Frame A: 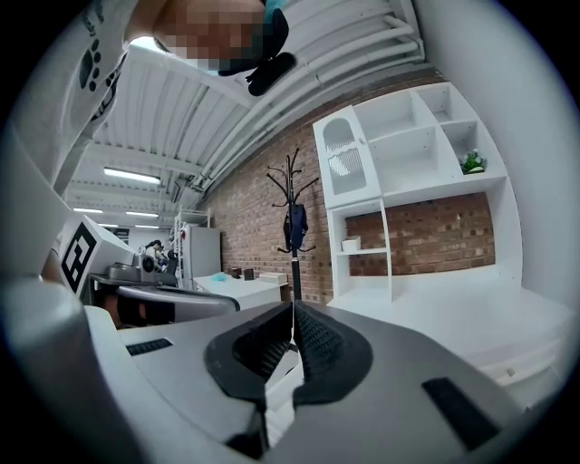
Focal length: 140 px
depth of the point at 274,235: 1.48m
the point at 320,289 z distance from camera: 1.11m
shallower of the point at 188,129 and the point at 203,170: the point at 188,129
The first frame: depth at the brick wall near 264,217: 1.60m
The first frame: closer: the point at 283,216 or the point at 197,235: the point at 283,216
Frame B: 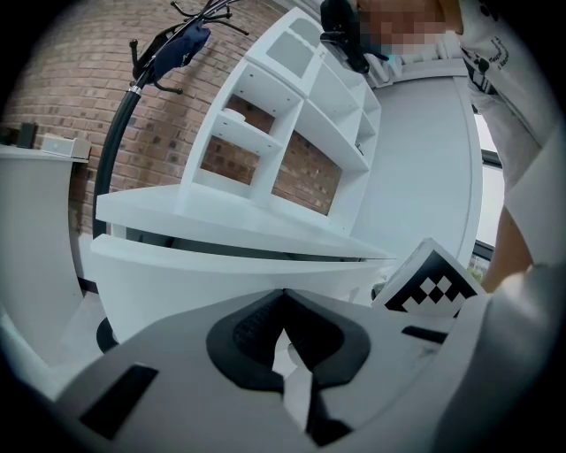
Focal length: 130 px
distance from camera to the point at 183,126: 0.48m
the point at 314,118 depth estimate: 0.56m
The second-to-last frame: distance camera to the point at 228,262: 2.14m
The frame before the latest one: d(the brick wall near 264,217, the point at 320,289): 1.01m
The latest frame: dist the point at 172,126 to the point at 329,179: 1.14m
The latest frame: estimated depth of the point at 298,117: 0.59m
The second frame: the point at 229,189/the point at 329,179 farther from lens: the point at 329,179
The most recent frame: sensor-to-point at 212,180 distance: 0.57m
